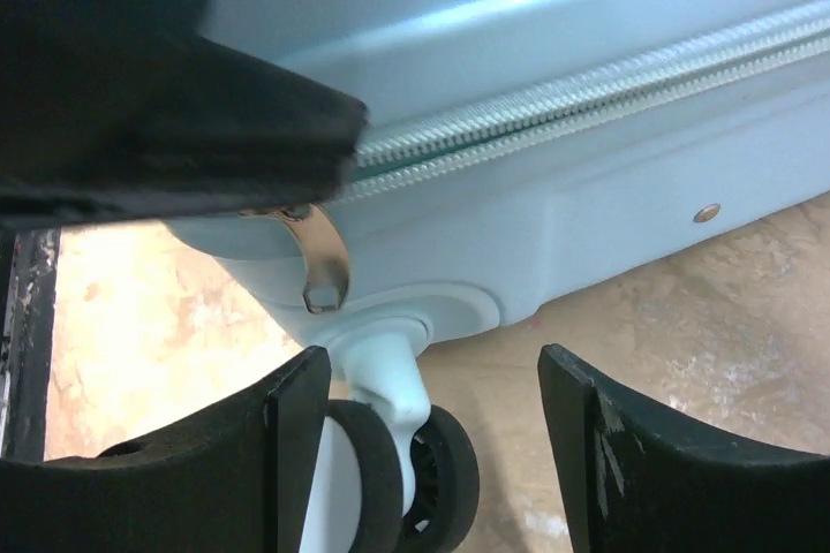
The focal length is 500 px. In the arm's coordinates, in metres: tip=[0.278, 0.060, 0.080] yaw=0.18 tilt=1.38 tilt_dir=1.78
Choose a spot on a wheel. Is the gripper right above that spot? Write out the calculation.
Wheel: pixel (439, 519)
Spot straight below the gripper: (450, 408)
Offset right in the image ≈ -0.004 m
Offset up in the image ≈ -0.036 m
Image right, in the arm's axes = (cos(yaw), sin(yaw)) = (cos(0.18), sin(0.18)) = (0.984, 0.179)
Image up, in the arm's axes = (-sin(yaw), cos(yaw)) = (-0.179, 0.984)
Move = offset right * image right + offset up * image up = -0.004 * (0.984, 0.179) + (-0.036) * (-0.179, 0.984) = (0.003, -0.036) m
Target = tip + move = (0.278, 0.060) + (0.003, -0.036) = (0.281, 0.024) m
Length of the move = sqrt(0.003^2 + (-0.036)^2) = 0.036 m
Lined up (within 0.02 m)? 0.036 >= 0.02, so no
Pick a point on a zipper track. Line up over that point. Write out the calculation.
Zipper track: pixel (521, 120)
Spot straight below the gripper: (450, 408)
Offset right in the image ≈ 0.029 m
Offset up in the image ≈ 0.027 m
Image right, in the arm's axes = (cos(yaw), sin(yaw)) = (cos(0.18), sin(0.18)) = (0.984, 0.179)
Image up, in the arm's axes = (-sin(yaw), cos(yaw)) = (-0.179, 0.984)
Move = offset right * image right + offset up * image up = 0.029 * (0.984, 0.179) + 0.027 * (-0.179, 0.984) = (0.024, 0.032) m
Target = tip + move = (0.278, 0.060) + (0.024, 0.032) = (0.302, 0.092) m
Length of the move = sqrt(0.024^2 + 0.032^2) = 0.040 m
Already lined up (within 0.02 m)? 0.040 >= 0.02, so no
